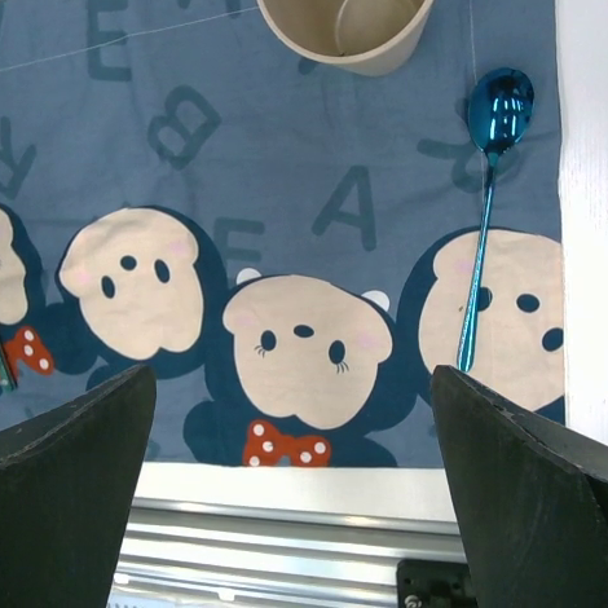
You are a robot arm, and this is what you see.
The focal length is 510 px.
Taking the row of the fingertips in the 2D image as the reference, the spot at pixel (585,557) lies below it.
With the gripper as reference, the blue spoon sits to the right.
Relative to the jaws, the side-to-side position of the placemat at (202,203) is 7.6 centimetres left.
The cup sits 28.4 centimetres from the gripper's fingertips.
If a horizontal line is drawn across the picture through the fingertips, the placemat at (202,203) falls above it.
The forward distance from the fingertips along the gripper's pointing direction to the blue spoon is 21.0 centimetres.
